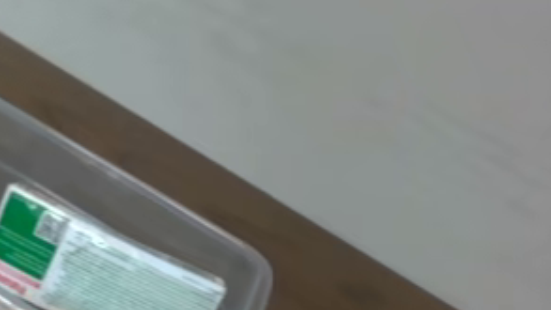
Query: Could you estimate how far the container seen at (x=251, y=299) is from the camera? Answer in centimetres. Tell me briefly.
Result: The camera is 27.7 centimeters from the container seen at (x=251, y=299).
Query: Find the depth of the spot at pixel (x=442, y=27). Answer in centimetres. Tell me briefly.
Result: Maybe 56.8 centimeters.
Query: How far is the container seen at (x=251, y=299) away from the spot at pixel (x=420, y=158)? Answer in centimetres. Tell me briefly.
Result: roughly 35.7 centimeters
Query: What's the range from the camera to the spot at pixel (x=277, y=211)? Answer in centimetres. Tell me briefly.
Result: It's roughly 61.5 centimeters from the lens.
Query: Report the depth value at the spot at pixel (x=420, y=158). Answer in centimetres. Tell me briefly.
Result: Somewhere near 60.0 centimeters.
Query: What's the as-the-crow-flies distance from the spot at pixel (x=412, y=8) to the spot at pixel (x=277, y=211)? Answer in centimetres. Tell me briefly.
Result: They're about 21.9 centimeters apart.
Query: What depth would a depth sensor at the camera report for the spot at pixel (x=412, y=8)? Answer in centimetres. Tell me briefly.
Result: It's roughly 56.9 centimeters from the lens.
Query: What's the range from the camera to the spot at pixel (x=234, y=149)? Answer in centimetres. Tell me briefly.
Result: Roughly 64.0 centimeters from the viewpoint.
